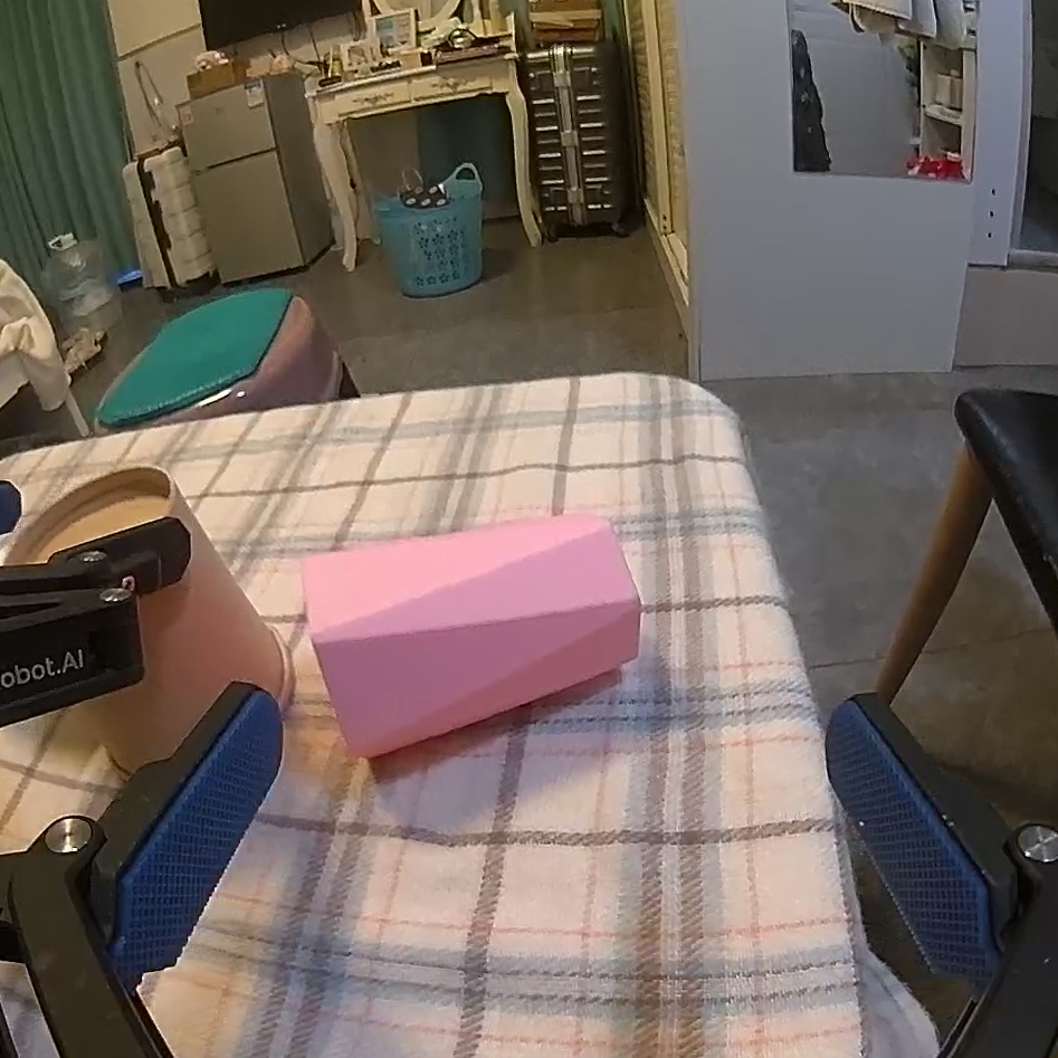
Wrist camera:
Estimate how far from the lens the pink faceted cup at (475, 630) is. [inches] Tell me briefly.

The pink faceted cup at (475, 630) sits 7.4 inches from the camera.

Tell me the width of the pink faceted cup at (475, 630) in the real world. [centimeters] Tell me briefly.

The real width of the pink faceted cup at (475, 630) is roughly 5.7 centimeters.

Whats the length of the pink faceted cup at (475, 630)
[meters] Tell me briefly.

Measured end to end, the pink faceted cup at (475, 630) is approximately 0.095 meters.

